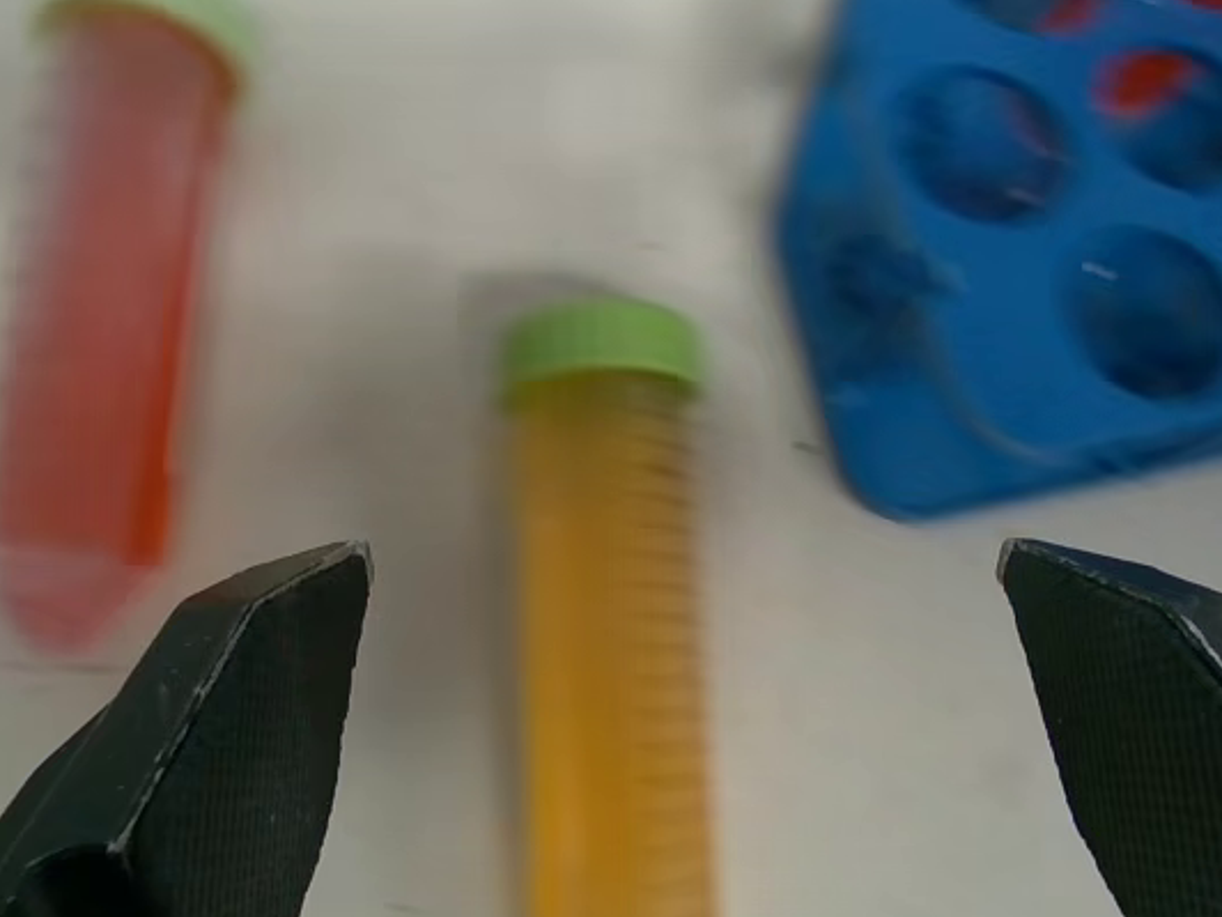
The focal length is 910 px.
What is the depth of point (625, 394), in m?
0.148
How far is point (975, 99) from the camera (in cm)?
15.3
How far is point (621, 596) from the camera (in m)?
0.141
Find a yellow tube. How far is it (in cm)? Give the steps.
Position in the image: (600, 371)
Edges: (525, 675), (700, 670)
Size in the image = √((700 - 525)² + (675 - 670)²) = 175 px
Real size ≈ 2.8 cm
Depth = focal length × real size / size in the image = 910 × 2.8 / 175 = 14.6 cm
